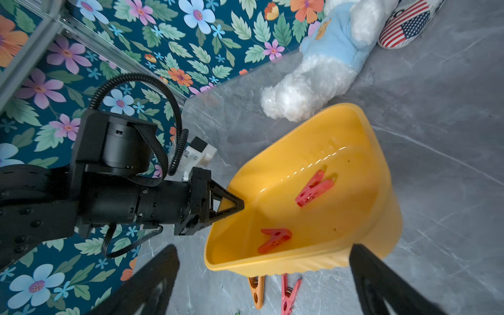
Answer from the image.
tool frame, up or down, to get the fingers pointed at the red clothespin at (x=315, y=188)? down
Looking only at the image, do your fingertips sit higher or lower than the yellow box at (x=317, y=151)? lower
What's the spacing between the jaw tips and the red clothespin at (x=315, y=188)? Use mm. 179
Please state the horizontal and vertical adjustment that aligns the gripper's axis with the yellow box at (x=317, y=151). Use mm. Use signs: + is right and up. [86, -26]
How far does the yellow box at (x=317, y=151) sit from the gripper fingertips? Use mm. 196
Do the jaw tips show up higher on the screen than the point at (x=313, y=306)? yes
